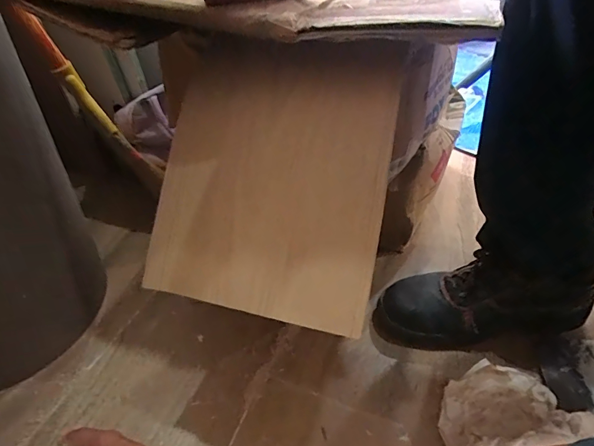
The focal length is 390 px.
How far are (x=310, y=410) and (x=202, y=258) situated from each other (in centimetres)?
23.6

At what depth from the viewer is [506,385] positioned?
0.456 metres

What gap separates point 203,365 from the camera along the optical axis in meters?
0.485

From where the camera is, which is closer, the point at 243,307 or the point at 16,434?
the point at 243,307

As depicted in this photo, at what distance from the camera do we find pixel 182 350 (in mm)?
499

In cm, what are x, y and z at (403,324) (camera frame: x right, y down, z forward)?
(13.6, 12.9, 50.1)

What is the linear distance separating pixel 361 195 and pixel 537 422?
31.1cm

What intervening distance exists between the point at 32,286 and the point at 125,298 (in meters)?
0.120

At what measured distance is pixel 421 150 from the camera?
20.97 inches

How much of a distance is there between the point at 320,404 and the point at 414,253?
0.996 ft

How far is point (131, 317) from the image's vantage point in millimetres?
534

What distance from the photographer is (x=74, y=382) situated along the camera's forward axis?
0.464 m

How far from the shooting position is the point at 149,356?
491mm

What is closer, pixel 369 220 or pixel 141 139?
pixel 369 220

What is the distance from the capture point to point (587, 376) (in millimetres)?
485

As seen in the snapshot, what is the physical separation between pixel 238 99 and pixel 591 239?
422mm

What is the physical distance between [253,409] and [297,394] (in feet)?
0.176

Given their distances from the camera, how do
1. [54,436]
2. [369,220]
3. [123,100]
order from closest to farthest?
[369,220]
[54,436]
[123,100]

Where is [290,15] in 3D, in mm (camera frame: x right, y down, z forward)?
(-5, -157, 297)

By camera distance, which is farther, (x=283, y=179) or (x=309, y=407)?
(x=309, y=407)

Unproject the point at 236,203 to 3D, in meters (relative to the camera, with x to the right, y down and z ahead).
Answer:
(-0.053, -0.017, 0.344)

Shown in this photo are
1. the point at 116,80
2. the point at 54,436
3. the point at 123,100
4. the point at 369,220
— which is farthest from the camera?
the point at 123,100

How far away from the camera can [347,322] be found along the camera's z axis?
286 millimetres
